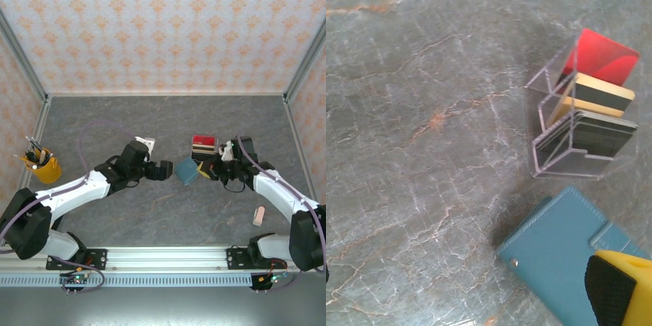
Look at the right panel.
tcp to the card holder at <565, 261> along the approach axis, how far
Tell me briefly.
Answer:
7.9 centimetres ahead.
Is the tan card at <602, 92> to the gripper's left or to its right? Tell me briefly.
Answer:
It's right for the tan card at <602, 92>.
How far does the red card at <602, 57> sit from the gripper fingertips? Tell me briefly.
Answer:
The fingertips are 24.1 centimetres from the red card at <602, 57>.
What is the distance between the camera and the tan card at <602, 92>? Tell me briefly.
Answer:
About 24.3 centimetres from the camera.
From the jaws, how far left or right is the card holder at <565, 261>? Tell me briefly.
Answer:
From here, 8.2 centimetres right.
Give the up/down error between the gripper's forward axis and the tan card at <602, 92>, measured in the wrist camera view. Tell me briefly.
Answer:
Move 2.5 centimetres up.
